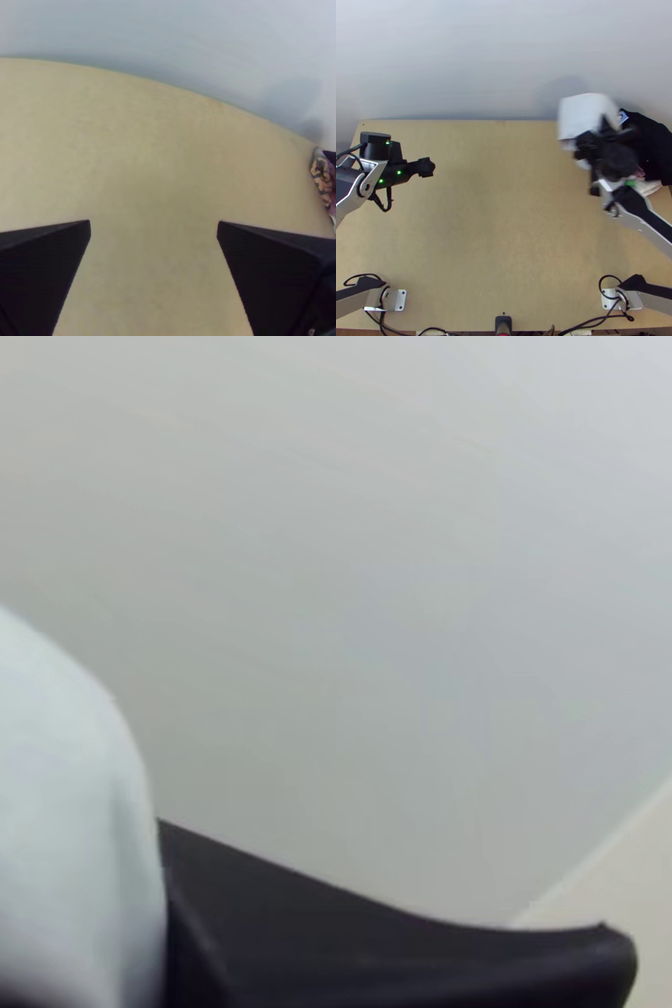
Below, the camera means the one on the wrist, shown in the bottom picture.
Q1. The surface at (612,487) is less than 0.81 meters from camera, true?
a) No
b) Yes
A1. b

Q2. At what distance from the camera does the surface at (582,681) appear?
a) 0.667 meters
b) 0.406 meters
A2. a

Q3. What depth does the camera see the surface at (463,759) at?
a) 1.245 meters
b) 0.625 meters
A3. b

Q4. Give an estimate of the distance between the surface at (463,759) and the surface at (61,371).
a) 0.941 meters
b) 0.445 meters
A4. b

Q5. Need depth of the surface at (61,371) from the camera.
a) 0.057 meters
b) 0.359 meters
c) 0.195 meters
d) 0.106 meters
A5. b

Q6. Looking at this photo, what's the depth of the surface at (196,616)?
a) 0.195 meters
b) 0.457 meters
c) 0.299 meters
d) 0.128 meters
A6. b

Q7. Compute the depth of the surface at (267,549) in camera coordinates.
a) 1.258 meters
b) 0.763 meters
c) 0.463 meters
A7. c

Q8. i need the depth for the surface at (49,372)
a) 0.356 meters
b) 0.713 meters
c) 0.089 meters
d) 0.178 meters
A8. a

